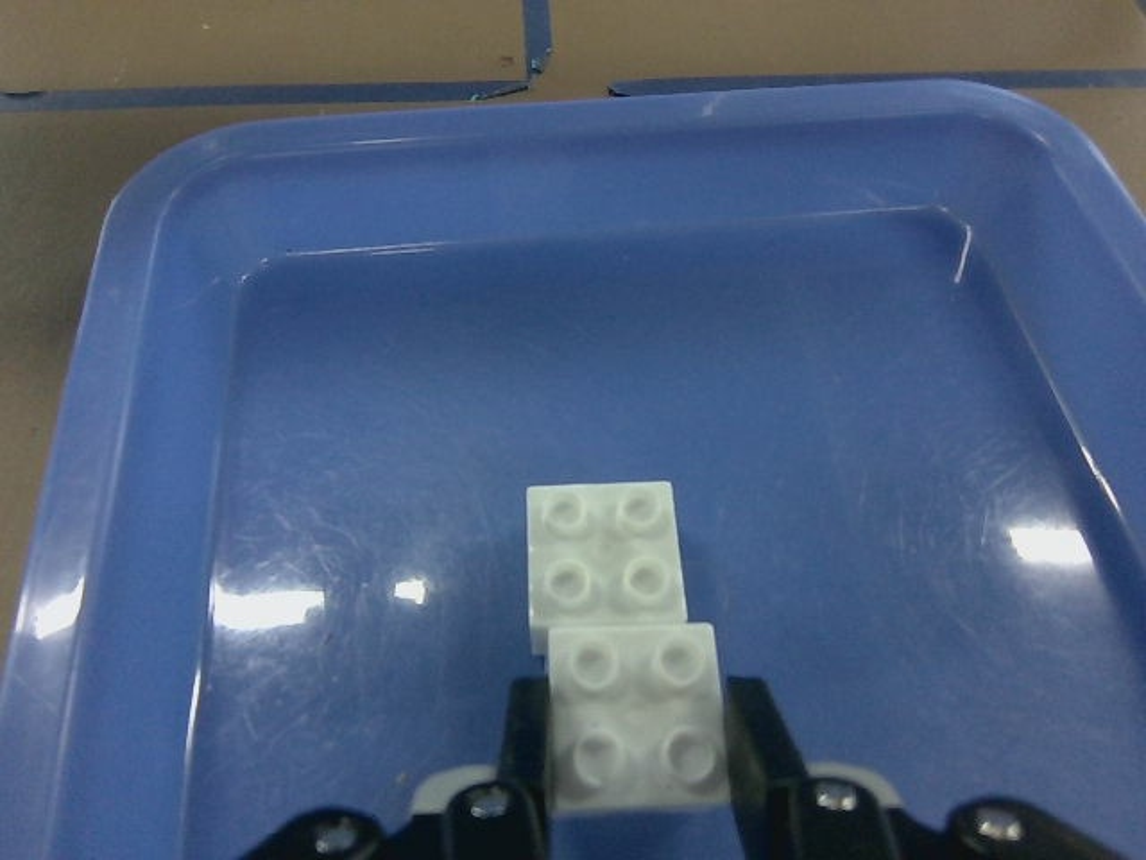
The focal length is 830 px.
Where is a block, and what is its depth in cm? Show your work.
Pixel: (602, 538)
Opposite edges: (528, 571), (679, 552)
Span in pixels = √((679 - 528)² + (571 - 552)²) = 152 px
Actual span ≈ 3.2 cm
Depth = focal length · actual span / span in pixels = 830 · 3.2 / 152 = 17.5 cm
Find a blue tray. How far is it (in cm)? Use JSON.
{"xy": [846, 312], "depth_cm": 23.7}
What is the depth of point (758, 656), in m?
0.19
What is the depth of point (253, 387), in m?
0.22
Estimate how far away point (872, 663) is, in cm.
18.5
